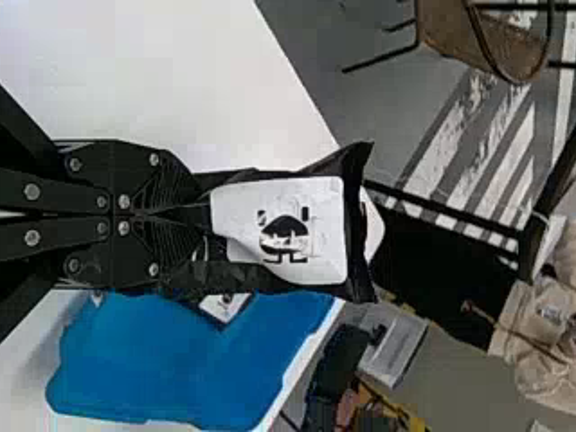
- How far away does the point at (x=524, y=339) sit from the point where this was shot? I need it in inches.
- Approximately 53.7 inches
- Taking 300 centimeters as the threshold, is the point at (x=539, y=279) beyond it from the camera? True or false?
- False
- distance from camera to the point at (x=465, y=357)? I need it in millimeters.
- Approximately 2198 millimeters
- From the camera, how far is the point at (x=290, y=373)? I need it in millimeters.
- Approximately 715 millimeters
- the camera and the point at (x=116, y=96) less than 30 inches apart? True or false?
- True
